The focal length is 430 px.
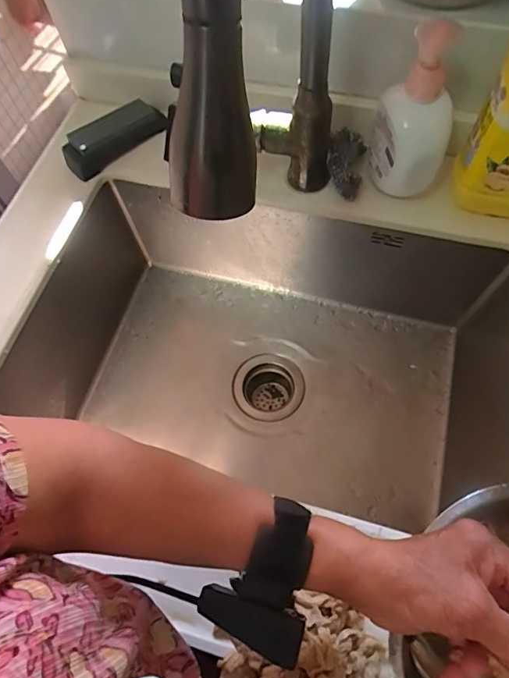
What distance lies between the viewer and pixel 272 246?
25.01 inches

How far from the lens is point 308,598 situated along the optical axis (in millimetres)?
348

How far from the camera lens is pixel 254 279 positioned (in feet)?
2.34

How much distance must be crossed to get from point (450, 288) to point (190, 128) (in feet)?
1.88

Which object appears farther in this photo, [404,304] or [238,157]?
[404,304]

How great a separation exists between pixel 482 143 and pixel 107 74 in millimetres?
487

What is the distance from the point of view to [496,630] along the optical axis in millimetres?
232

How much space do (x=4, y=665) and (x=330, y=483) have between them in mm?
478

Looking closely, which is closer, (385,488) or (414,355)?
(385,488)

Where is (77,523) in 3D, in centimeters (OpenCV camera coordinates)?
(-10.3, 10.8, 25.4)

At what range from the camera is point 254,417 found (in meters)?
0.65

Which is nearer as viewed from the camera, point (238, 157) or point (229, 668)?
point (238, 157)

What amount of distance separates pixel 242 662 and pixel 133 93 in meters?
0.73

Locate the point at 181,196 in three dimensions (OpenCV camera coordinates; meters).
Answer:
(-0.043, -0.085, 0.258)

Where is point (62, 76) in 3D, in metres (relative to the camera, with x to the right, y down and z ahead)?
(-0.889, -1.212, 2.016)

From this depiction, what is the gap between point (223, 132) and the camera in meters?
0.23

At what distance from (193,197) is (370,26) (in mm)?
385

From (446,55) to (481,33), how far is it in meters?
0.04

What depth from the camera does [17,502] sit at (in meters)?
0.21

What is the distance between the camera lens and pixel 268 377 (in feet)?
2.35

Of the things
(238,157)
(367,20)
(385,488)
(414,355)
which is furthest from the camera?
(414,355)

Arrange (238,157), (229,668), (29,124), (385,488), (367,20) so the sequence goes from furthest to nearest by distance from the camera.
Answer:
(29,124), (385,488), (367,20), (229,668), (238,157)

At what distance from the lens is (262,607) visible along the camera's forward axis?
279 millimetres
